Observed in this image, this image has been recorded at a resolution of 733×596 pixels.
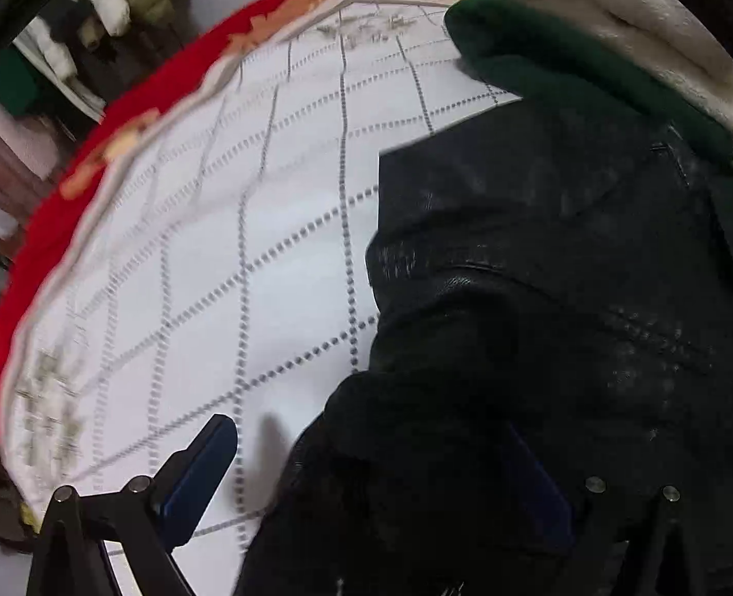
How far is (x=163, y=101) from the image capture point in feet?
0.99

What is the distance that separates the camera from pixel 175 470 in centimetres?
6.7

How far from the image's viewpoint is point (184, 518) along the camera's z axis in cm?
5.9

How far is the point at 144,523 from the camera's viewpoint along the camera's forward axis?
1.74 inches

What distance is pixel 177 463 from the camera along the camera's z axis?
7.0 centimetres

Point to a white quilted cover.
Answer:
(238, 243)

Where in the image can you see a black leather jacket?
[542,294]
